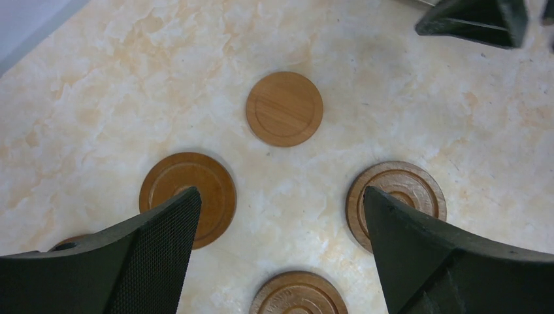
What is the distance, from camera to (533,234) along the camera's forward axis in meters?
0.31

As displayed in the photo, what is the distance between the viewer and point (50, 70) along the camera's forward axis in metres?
0.35

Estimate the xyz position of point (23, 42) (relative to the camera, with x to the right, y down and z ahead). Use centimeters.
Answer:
(-32.7, -14.4, 35.4)

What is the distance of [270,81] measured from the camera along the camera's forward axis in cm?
33.5

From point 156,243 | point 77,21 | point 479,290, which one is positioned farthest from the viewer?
point 77,21

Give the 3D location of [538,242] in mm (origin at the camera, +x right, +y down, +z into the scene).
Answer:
(288, 96, 313)

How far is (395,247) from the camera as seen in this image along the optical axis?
107mm

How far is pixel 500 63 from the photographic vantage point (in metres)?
0.34

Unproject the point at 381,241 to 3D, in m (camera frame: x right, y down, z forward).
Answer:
(0.043, 0.036, 0.121)

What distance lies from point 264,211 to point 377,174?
134 mm

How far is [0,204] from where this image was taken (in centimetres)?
33.1

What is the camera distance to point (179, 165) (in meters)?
0.32

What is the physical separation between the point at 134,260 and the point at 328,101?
290 millimetres

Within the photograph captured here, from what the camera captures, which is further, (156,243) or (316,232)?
(316,232)

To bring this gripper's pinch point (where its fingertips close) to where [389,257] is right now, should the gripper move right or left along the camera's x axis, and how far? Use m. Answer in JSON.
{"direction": "right", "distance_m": 0.044}

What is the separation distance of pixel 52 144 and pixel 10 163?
0.181 feet

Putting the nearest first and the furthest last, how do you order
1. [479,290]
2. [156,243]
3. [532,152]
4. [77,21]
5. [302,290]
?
[479,290] < [156,243] < [302,290] < [532,152] < [77,21]

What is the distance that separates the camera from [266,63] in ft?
1.13

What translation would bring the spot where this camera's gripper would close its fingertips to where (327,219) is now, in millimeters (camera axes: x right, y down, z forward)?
(52, 52, 172)

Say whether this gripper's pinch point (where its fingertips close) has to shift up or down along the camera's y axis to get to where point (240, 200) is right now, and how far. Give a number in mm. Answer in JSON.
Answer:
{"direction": "down", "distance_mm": 31}

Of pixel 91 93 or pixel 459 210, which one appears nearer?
pixel 459 210

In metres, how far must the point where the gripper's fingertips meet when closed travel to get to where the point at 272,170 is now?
0.18

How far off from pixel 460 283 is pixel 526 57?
399mm

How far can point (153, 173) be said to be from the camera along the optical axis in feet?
1.05

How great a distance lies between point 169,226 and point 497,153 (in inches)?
14.48

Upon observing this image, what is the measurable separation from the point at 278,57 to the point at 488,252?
31.9 centimetres

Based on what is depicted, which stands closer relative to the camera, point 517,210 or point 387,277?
point 387,277
